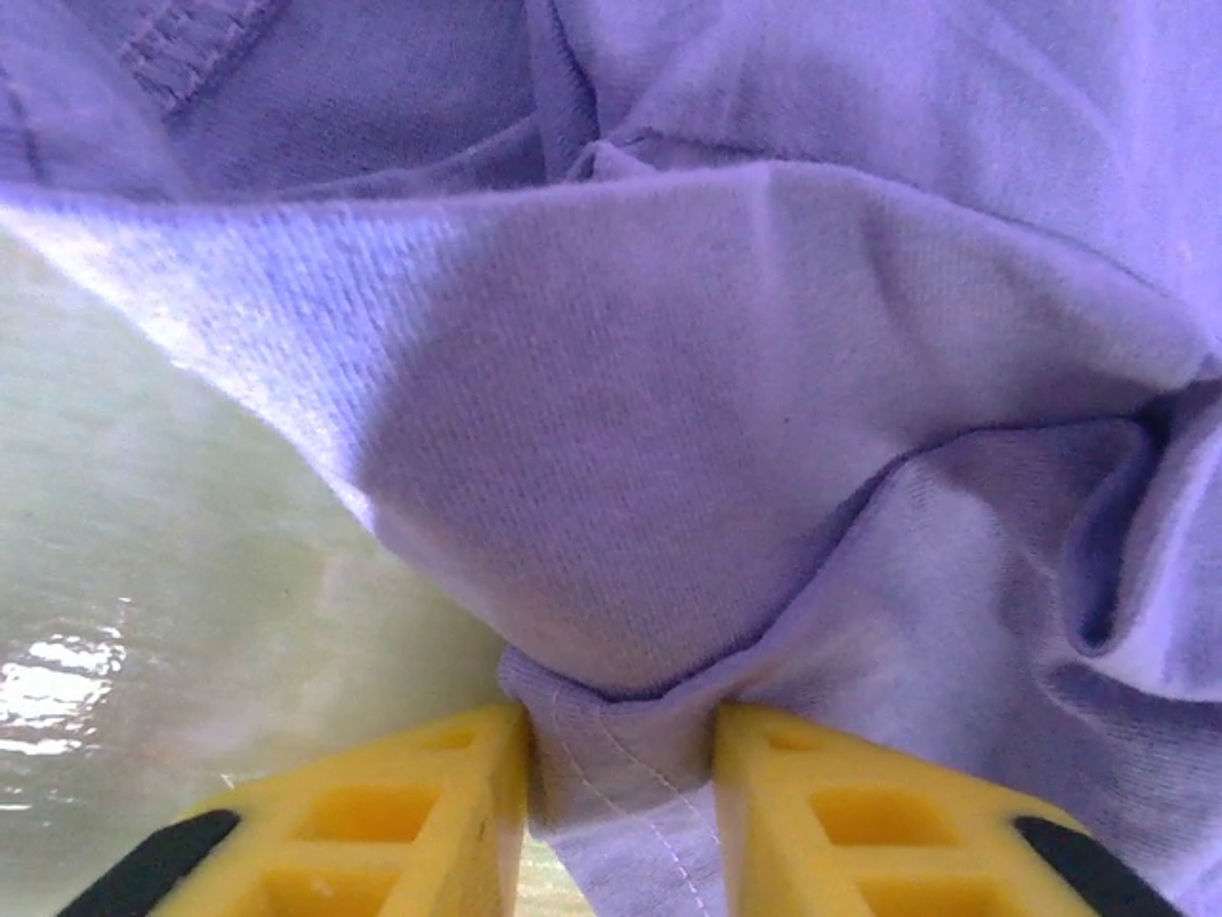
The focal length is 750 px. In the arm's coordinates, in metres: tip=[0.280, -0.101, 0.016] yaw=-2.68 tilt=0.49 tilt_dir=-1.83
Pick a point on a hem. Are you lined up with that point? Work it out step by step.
Hem: pixel (615, 755)
Spot straight below the gripper: (619, 692)
Offset right in the picture ~ -0.004 m
Offset up in the picture ~ -0.003 m
Picture right, in the arm's axes = (cos(yaw), sin(yaw)) = (cos(-2.68), sin(-2.68)) = (-0.895, -0.445)
Picture up, in the arm's axes = (-sin(yaw), cos(yaw)) = (0.445, -0.895)
Move = offset right * picture right + offset up * picture up = -0.004 * (-0.895, -0.445) + (-0.003) * (0.445, -0.895) = (0.002, 0.004) m
New position = tip + move = (0.280, -0.101) + (0.002, 0.004) = (0.282, -0.097) m
Distance to move = sqrt(0.002**2 + 0.004**2) = 0.004 m
Lined up (within 0.02 m)? 0.004 < 0.02, so yes
